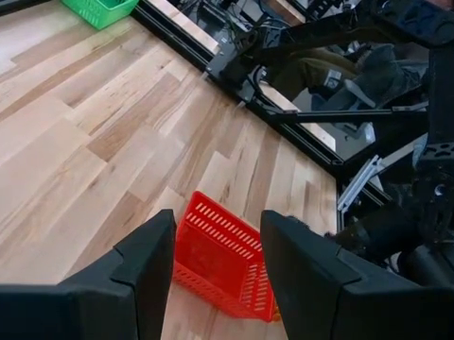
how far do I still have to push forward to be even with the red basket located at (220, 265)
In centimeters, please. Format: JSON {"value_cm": 26.8}
